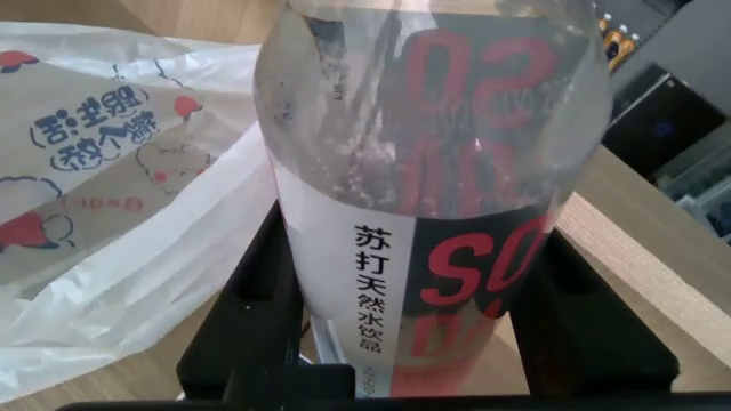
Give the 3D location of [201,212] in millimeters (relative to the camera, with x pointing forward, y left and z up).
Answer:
(287, 126, -6)

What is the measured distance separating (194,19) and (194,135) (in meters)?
0.172

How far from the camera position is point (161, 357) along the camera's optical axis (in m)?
0.299

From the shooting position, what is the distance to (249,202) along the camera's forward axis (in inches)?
13.47

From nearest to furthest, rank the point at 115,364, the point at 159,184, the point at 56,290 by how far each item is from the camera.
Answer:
the point at 56,290
the point at 115,364
the point at 159,184

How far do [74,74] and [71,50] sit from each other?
0.072ft

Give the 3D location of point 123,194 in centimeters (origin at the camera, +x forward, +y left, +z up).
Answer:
(36.3, 23.8, 1.0)

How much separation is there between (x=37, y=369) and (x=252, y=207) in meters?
0.191

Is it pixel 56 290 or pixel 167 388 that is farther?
pixel 167 388

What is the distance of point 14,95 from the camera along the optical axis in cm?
29.8

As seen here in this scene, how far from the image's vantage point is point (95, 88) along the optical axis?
1.119 feet

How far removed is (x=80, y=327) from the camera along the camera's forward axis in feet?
0.815

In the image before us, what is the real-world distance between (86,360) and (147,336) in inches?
1.57

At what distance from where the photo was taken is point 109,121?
0.350m

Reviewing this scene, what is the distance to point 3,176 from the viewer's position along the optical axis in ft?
0.966

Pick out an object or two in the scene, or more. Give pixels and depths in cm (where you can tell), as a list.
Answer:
- white plastic shopping bag [103, 171]: 35.0 cm
- clear plastic bottle [434, 206]

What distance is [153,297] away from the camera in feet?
0.927

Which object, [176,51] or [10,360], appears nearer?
[10,360]
